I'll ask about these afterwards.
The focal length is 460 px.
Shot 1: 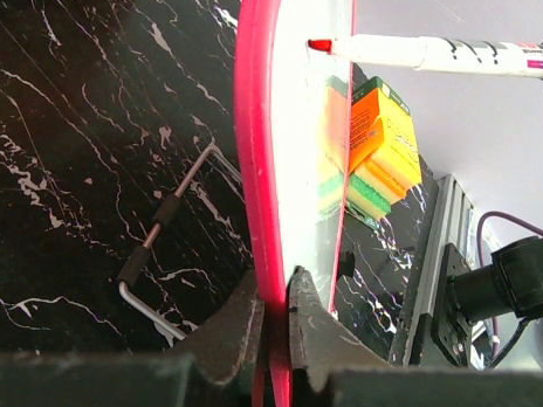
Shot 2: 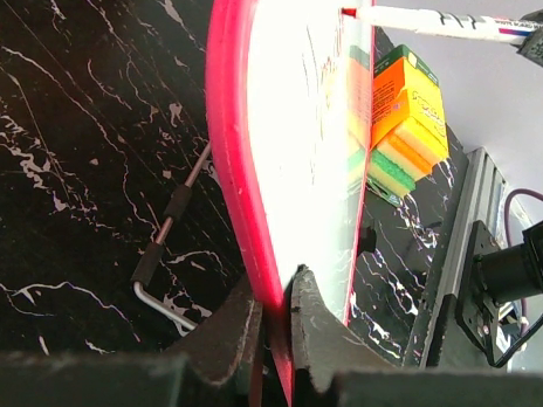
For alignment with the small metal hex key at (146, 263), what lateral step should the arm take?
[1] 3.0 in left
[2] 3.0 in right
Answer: [1]
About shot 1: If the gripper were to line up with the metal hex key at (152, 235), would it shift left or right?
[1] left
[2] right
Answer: [1]
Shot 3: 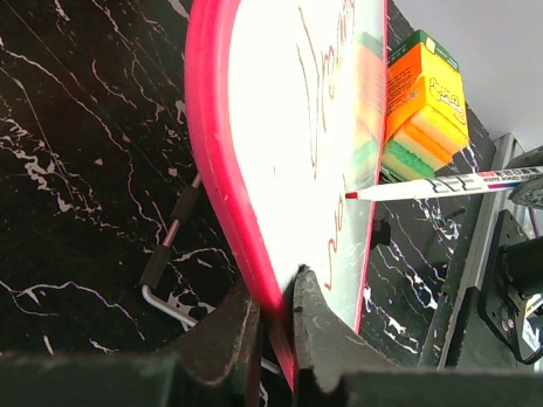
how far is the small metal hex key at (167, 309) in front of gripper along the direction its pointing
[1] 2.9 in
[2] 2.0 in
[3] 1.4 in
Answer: [2]
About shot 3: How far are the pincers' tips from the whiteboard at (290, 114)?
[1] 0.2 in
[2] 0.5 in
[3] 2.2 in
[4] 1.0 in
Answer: [3]
